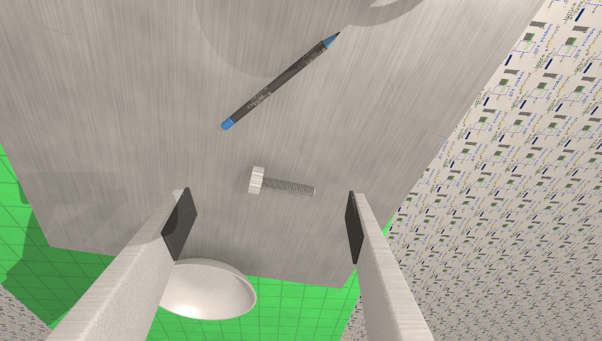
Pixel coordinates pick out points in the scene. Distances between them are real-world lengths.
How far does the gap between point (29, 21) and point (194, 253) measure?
0.292 m

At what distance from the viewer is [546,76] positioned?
1103 millimetres

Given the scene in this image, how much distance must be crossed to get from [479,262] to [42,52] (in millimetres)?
2439

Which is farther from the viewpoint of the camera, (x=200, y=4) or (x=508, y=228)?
(x=508, y=228)

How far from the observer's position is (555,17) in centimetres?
97.2

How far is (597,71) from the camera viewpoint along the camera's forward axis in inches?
43.00

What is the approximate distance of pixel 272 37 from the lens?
0.201 m

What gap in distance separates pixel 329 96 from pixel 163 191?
0.215 meters

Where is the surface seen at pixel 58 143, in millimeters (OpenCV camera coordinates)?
(-243, -27, 256)

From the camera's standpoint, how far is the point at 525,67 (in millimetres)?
1079

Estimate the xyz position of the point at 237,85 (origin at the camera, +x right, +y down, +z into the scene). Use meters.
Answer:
(-0.055, -0.074, 0.223)

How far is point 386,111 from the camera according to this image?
238 mm

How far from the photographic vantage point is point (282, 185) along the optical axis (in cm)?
26.8

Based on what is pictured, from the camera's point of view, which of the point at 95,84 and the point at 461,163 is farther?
the point at 461,163

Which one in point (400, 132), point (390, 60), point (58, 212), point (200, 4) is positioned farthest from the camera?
point (58, 212)

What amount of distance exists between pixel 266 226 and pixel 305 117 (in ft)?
0.524

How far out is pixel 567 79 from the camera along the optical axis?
1.111 meters
